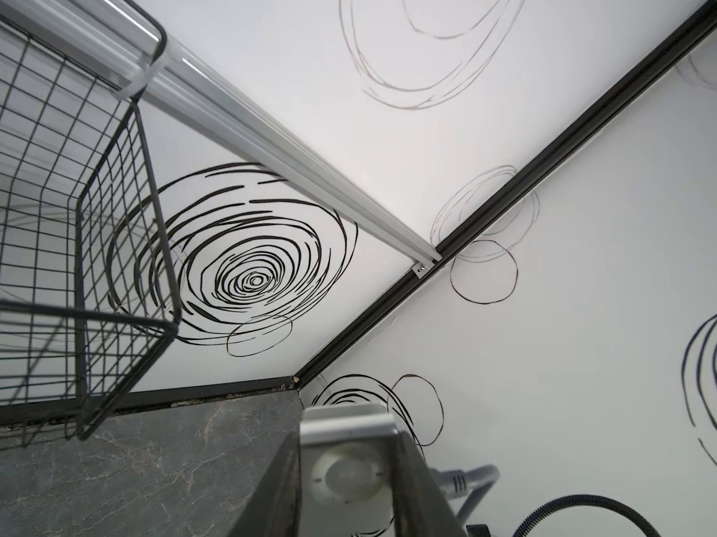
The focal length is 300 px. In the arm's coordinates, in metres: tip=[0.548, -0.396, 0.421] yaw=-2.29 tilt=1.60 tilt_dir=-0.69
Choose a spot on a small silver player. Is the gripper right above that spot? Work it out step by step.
Small silver player: at (347, 469)
Where the gripper would land: (348, 441)
Error right in the image ≈ -0.004 m
Error up in the image ≈ -0.012 m
Image right, in the arm's axes = (cos(yaw), sin(yaw)) = (cos(-2.29), sin(-2.29)) = (-0.659, -0.752)
Image up, in the arm's axes = (-sin(yaw), cos(yaw)) = (0.752, -0.659)
Move = error right × image right + error up × image up = -0.004 × (-0.659, -0.752) + (-0.012) × (0.752, -0.659) = (-0.006, 0.011) m
Goal = tip + move = (0.548, -0.396) + (-0.006, 0.011) = (0.542, -0.385) m
Distance to move = √((-0.006)² + 0.011²) = 0.013 m
Lined up (within 0.02 m)? 0.013 < 0.02, so yes
